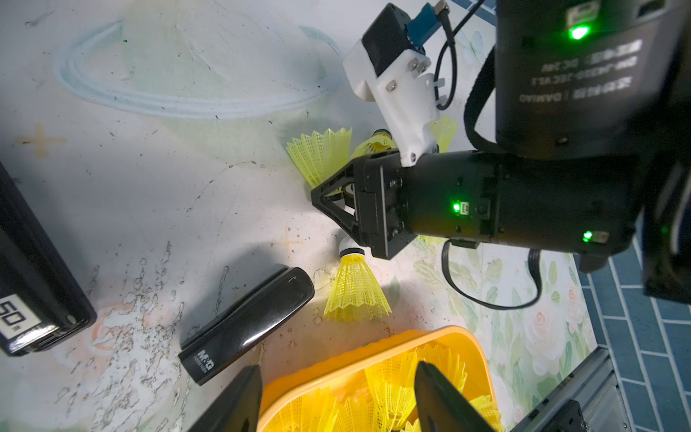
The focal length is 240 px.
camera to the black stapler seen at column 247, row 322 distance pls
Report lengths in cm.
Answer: 17 cm
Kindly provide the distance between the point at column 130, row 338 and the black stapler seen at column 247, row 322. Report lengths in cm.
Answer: 8 cm
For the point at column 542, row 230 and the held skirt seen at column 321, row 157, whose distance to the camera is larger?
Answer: The held skirt seen at column 321, row 157
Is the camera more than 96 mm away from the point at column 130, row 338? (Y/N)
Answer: Y
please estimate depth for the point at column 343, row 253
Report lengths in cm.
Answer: 25 cm
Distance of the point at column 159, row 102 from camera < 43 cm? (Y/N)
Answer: Y
